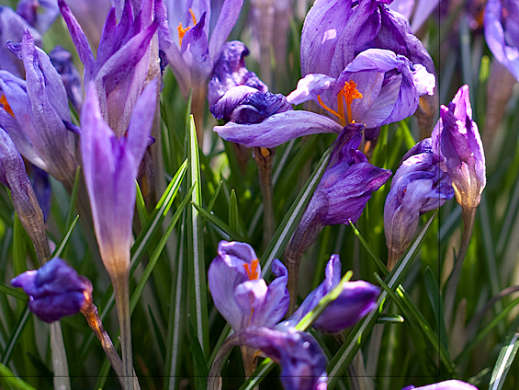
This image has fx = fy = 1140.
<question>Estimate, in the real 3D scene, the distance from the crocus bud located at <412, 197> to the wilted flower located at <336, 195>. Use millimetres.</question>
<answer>14 millimeters</answer>
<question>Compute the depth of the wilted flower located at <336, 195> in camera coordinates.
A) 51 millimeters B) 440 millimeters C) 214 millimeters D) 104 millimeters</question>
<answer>C) 214 millimeters</answer>
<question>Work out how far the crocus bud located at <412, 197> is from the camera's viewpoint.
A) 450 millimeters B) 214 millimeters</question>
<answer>B) 214 millimeters</answer>
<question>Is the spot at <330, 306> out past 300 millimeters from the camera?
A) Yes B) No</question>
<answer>B) No</answer>
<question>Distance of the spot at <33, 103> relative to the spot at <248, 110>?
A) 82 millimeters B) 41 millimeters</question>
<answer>B) 41 millimeters</answer>
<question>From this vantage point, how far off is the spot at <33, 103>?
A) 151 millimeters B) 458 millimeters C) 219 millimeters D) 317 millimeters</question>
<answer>C) 219 millimeters</answer>
